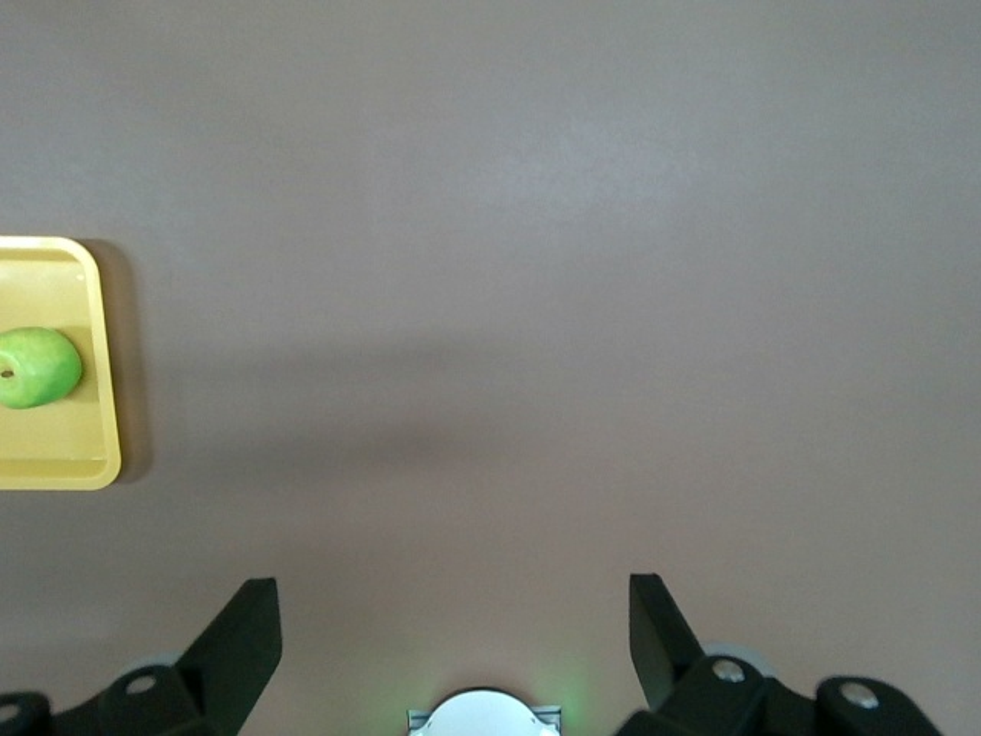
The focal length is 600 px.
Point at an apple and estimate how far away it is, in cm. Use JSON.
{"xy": [39, 359], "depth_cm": 56.4}
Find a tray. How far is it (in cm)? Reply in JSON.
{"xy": [59, 445], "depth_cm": 64.7}
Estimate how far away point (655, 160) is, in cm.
58.5
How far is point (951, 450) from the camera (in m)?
0.65
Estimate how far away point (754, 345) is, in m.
0.62
